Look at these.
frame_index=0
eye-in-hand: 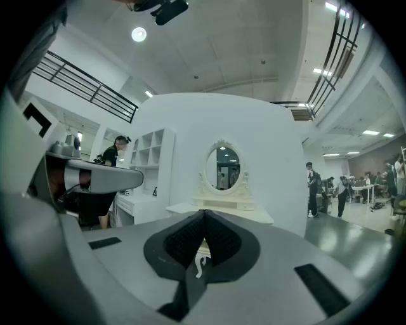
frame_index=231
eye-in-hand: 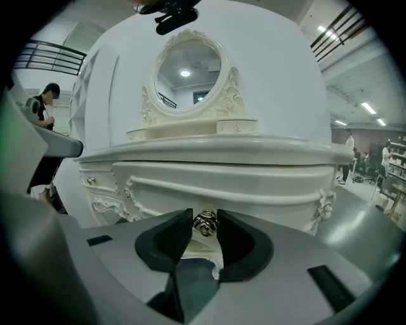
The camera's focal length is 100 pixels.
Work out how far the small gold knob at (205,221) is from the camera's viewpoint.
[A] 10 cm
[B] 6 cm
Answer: A
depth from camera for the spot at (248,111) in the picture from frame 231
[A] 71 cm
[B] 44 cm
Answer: B
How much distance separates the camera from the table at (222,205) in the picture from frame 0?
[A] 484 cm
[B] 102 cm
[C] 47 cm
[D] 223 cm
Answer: B
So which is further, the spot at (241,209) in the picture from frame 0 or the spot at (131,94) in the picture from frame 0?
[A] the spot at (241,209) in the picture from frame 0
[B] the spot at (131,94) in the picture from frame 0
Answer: B
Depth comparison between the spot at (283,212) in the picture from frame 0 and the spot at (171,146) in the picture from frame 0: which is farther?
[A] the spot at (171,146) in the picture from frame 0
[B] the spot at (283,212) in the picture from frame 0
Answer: A
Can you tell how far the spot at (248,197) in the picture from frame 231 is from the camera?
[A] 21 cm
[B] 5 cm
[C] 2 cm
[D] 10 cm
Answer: D
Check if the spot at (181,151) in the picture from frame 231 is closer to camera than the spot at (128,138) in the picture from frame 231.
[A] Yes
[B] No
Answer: A
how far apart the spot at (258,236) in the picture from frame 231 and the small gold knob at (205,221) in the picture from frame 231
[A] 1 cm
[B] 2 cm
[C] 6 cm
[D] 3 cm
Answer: C
